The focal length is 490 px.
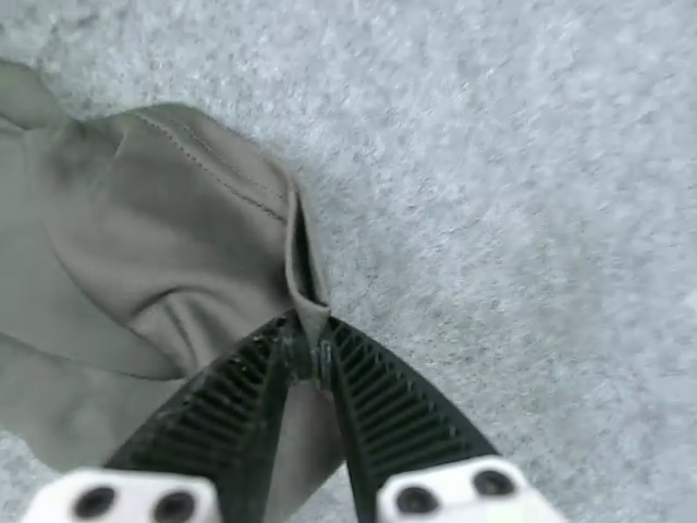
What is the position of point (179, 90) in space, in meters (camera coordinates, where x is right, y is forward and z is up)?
(-0.056, 0.170, 0.056)

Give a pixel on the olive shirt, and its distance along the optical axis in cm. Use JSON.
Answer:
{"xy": [142, 240], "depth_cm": 15.5}

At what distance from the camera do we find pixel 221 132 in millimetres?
159

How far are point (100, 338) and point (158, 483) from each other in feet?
0.33

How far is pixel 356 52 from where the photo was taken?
6.96 inches

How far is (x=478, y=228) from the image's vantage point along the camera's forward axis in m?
0.20

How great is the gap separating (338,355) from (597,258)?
147 millimetres

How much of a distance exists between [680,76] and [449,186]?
4.17 inches

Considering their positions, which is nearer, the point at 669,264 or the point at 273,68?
the point at 273,68

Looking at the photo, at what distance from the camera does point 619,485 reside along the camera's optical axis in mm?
242

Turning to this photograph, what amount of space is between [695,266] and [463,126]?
128 millimetres

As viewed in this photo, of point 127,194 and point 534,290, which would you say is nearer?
point 127,194

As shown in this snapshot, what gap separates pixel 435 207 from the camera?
0.19 m

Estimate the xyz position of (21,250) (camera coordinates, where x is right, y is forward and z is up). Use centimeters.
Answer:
(-9.9, 15.3, 0.1)

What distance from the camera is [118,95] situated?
167 millimetres

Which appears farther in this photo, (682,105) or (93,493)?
(682,105)

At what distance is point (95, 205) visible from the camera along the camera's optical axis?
15.3 centimetres

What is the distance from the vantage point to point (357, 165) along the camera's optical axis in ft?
0.61
